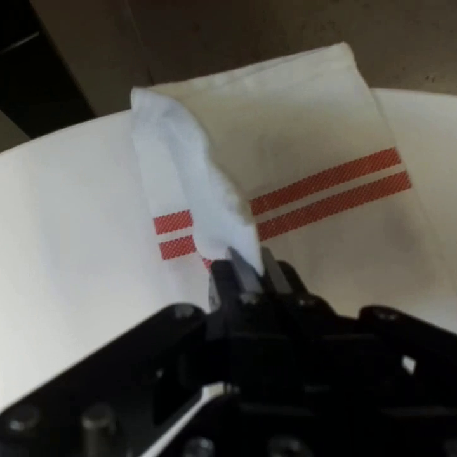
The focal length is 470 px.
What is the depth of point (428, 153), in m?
0.25
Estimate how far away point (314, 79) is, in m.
0.26
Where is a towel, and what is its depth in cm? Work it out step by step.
Location: (272, 167)
Endpoints: (158, 244), (413, 189)
Size in the image = sqrt((413 - 158)^2 + (244 - 189)^2) = 261 px
True size: about 14.1 cm
Distance = focal length * true size / size in the image = 470 * 14.1 / 261 = 25.4 cm
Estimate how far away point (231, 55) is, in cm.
107.6
